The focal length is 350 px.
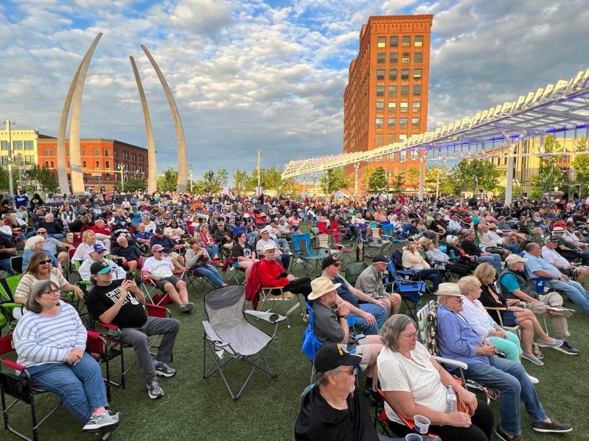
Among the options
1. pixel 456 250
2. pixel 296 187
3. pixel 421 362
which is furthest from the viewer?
pixel 296 187

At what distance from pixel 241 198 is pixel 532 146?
3800 centimetres

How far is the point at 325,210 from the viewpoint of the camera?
1911 cm

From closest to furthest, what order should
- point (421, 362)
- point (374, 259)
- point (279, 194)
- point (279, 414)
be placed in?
point (421, 362) < point (279, 414) < point (374, 259) < point (279, 194)

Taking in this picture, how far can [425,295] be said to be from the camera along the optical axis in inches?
283

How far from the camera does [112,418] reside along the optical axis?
9.43ft

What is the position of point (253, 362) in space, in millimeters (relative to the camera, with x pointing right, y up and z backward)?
(-513, -1807, -4421)

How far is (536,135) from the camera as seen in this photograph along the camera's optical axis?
81.2ft

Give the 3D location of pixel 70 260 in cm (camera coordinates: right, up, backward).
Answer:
(-450, -80, -702)

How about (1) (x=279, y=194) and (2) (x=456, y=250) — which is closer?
(2) (x=456, y=250)

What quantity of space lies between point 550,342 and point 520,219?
1208 centimetres

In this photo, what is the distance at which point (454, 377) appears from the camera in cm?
314

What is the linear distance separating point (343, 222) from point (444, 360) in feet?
37.7

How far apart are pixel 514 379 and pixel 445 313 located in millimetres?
752

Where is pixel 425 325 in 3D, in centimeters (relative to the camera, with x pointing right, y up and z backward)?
(129, -104, -343)

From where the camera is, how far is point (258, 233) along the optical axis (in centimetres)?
1063

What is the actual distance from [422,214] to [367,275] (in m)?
12.9

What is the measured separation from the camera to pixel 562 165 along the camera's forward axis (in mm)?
58443

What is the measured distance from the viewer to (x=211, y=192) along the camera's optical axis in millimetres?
54085

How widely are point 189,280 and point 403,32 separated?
7907 cm

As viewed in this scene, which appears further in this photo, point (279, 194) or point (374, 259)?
point (279, 194)

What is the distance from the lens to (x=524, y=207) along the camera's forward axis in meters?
20.6
